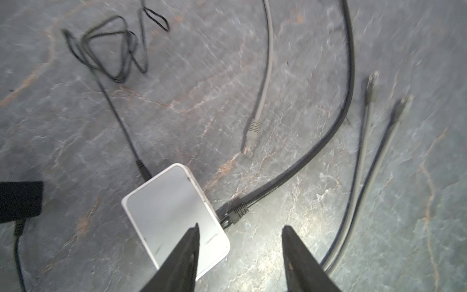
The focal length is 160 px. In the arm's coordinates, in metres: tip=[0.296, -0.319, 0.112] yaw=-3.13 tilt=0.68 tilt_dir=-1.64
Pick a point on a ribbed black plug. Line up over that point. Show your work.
Ribbed black plug: pixel (237, 213)
Going straight down, the gripper lands at: (229, 211)
Gap right in the picture ≈ 0.009 m
Gap up in the picture ≈ -0.002 m
Picture right, in the arm's axes = (cos(yaw), sin(yaw)) = (cos(-3.13), sin(-3.13)) = (-1.000, -0.012)
Picture up, in the arm's axes = (-sin(yaw), cos(yaw)) = (0.012, -1.000)
Move = gap right · picture right + gap up · picture up = 0.009 · (-1.000, -0.012) + (-0.002) · (0.012, -1.000) = (-0.009, 0.002) m
New position = tip + move = (0.296, -0.319) + (-0.009, 0.002) = (0.287, -0.317) m
Distance to move = √((-0.009)² + 0.002²) = 0.009 m
Lined up already (within 0.02 m)? 0.009 < 0.02, so yes
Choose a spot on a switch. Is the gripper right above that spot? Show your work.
Switch: pixel (174, 214)
Going straight down, the gripper lands at: (229, 211)
Gap right in the picture ≈ -0.057 m
Gap up in the picture ≈ 0.000 m
Picture right, in the arm's axes = (cos(yaw), sin(yaw)) = (cos(-3.13), sin(-3.13)) = (-1.000, -0.012)
Picture up, in the arm's axes = (-sin(yaw), cos(yaw)) = (0.012, -1.000)
Move = gap right · picture right + gap up · picture up = -0.057 · (-1.000, -0.012) + 0.000 · (0.012, -1.000) = (0.057, 0.001) m
New position = tip + move = (0.296, -0.319) + (0.057, 0.001) = (0.353, -0.318) m
Distance to move = √(0.057² + 0.001²) = 0.057 m
Lined up (within 0.02 m)? 0.057 ≥ 0.02, so no
